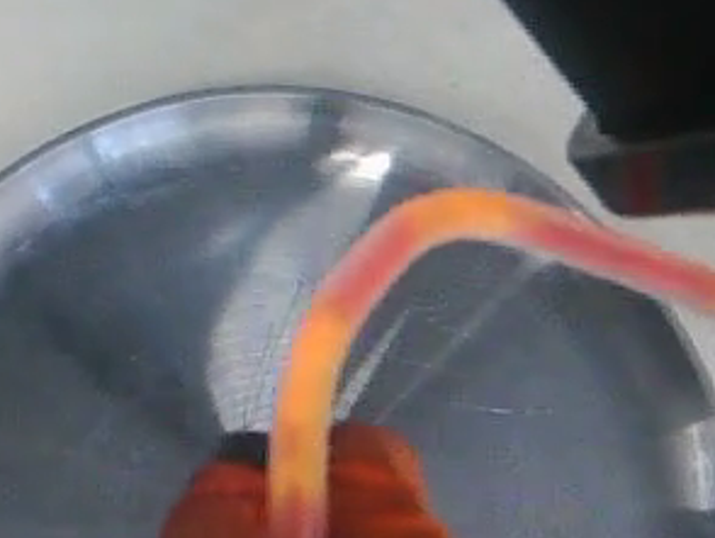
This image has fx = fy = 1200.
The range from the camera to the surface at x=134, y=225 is 35cm.
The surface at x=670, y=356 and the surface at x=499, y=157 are 8cm apart.
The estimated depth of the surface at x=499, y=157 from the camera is 37cm.
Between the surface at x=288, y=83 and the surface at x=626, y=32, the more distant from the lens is the surface at x=288, y=83.
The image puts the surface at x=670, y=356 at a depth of 36cm.
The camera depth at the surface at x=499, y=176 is 36cm.
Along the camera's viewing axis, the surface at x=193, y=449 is 34cm out.
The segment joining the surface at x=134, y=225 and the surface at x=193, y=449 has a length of 7cm.
